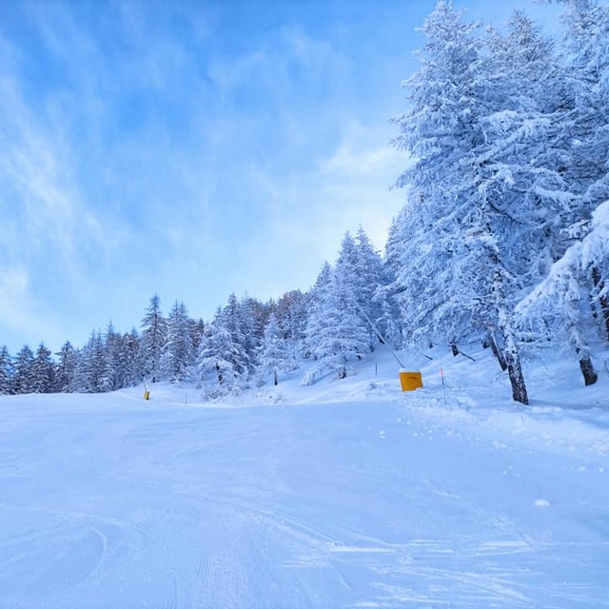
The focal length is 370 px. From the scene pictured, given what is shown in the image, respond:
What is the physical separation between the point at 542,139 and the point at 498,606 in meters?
13.4

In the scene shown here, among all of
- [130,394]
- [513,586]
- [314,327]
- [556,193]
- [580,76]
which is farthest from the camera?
[130,394]

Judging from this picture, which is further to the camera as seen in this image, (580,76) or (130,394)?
(130,394)

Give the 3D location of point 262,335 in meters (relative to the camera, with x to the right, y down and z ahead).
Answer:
(-6.78, 4.95, 58.66)

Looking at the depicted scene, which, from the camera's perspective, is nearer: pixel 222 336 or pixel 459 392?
pixel 459 392

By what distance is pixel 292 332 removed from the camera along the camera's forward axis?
2247 inches

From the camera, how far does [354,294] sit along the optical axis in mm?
33344

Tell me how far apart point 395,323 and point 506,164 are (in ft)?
80.8

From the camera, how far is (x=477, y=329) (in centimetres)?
1348

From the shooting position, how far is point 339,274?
3303 cm

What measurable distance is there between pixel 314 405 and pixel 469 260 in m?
6.98

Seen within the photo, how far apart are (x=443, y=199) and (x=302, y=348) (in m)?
33.9

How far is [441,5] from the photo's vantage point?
1192cm

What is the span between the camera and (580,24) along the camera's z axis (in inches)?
495

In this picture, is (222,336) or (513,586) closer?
(513,586)

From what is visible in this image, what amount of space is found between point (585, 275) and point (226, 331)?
34.4m

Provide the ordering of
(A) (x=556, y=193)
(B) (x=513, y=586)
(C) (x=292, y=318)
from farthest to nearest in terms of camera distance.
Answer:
(C) (x=292, y=318)
(A) (x=556, y=193)
(B) (x=513, y=586)

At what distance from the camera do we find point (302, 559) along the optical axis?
3455mm

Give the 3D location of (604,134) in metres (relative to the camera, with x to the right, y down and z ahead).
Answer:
(10.12, -5.73, 12.35)

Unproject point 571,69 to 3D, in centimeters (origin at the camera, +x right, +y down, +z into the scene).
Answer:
(927, -814, 1272)

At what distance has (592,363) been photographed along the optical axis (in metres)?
14.2

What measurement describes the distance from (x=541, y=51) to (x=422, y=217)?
1015cm

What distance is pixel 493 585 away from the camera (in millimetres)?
3035
